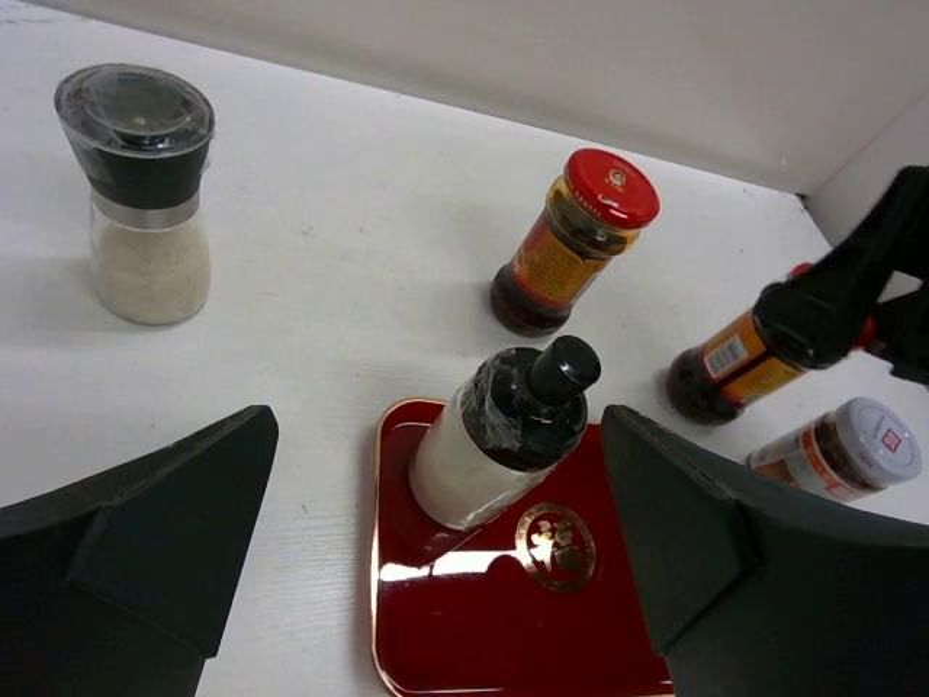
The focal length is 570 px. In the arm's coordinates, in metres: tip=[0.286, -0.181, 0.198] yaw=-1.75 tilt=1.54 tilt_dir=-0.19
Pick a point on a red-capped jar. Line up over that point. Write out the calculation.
Red-capped jar: at (719, 371)
Spot straight below the gripper: (308, 596)
Gap right in the picture ~ 0.272 m
Gap up in the picture ~ 0.173 m
Picture right, in the arm's axes = (cos(yaw), sin(yaw)) = (cos(-1.75), sin(-1.75)) = (-0.178, -0.984)
Picture up, in the arm's axes = (-sin(yaw), cos(yaw)) = (0.984, -0.178)
Move = gap right * picture right + gap up * picture up = 0.272 * (-0.178, -0.984) + 0.173 * (0.984, -0.178) = (0.122, -0.298) m
Goal = tip + move = (0.286, -0.181) + (0.122, -0.298) = (0.408, -0.479) m
Length of the move = sqrt(0.122**2 + (-0.298)**2) = 0.322 m
Lined up before the move (within 0.02 m)? 0.322 >= 0.02, so no
